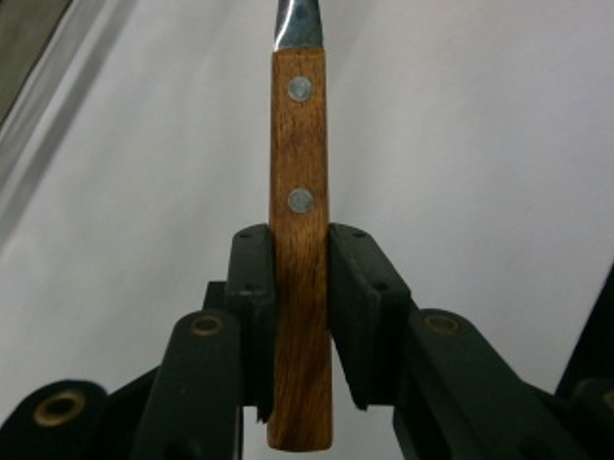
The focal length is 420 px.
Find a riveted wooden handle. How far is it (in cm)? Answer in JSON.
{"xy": [300, 426], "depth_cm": 8.5}
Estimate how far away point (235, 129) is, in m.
0.164
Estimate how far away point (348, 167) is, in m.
0.160
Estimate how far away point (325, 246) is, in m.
0.086
